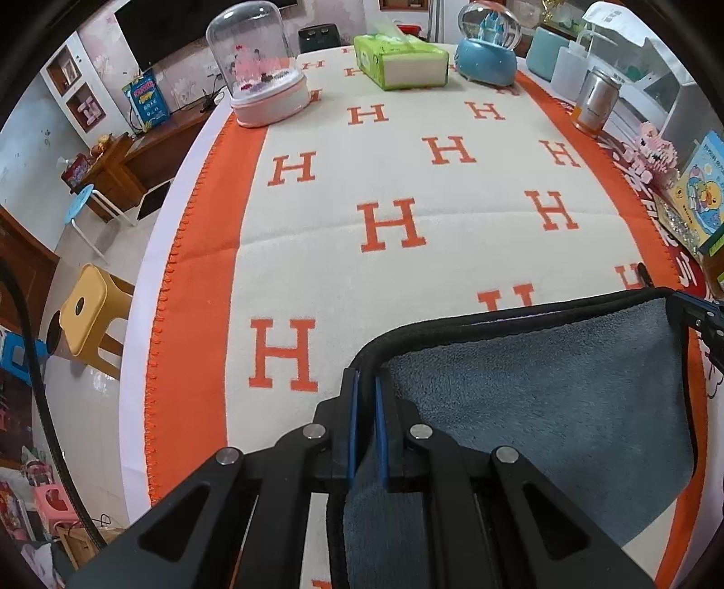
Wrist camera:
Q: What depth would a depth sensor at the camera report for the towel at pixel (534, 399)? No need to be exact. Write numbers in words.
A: Five inches
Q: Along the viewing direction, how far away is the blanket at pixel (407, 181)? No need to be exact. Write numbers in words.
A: Eight inches
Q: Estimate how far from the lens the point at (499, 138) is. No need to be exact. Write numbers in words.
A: Nine inches
